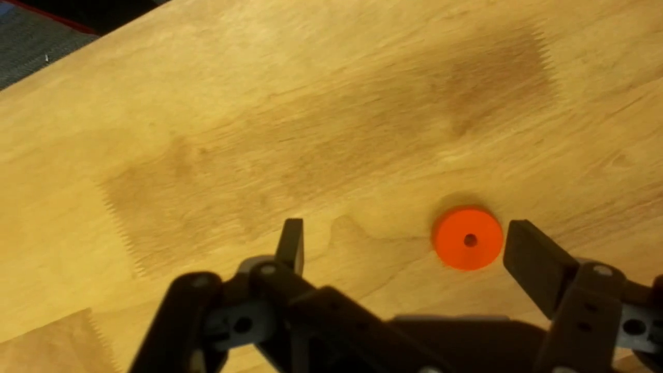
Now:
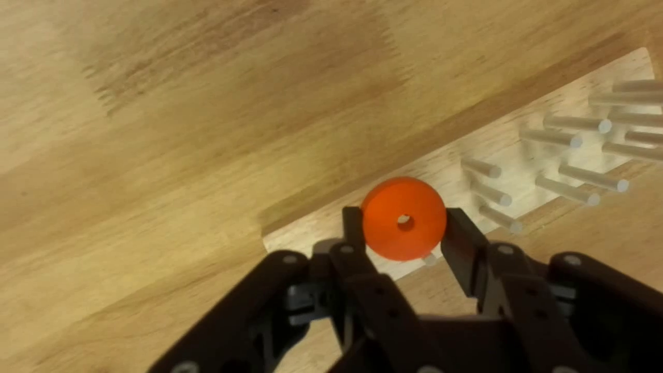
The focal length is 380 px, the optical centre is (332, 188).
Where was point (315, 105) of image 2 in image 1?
out of view
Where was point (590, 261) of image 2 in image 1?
on the gripper
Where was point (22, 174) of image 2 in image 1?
[442, 306]
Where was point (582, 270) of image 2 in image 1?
on the gripper
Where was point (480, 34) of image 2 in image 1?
out of view
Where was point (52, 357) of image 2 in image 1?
out of view
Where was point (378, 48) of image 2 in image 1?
out of view
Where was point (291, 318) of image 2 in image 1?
on the gripper
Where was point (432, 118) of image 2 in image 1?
out of view
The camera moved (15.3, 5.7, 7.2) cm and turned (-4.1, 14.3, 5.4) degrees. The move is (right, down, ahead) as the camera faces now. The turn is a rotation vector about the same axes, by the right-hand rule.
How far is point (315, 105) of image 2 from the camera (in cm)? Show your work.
In image 1: out of view, so can't triangulate
Depth ≈ 18.4 cm
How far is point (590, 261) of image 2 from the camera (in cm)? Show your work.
In image 1: it moves with the camera, so can't triangulate
Depth ≈ 11.8 cm
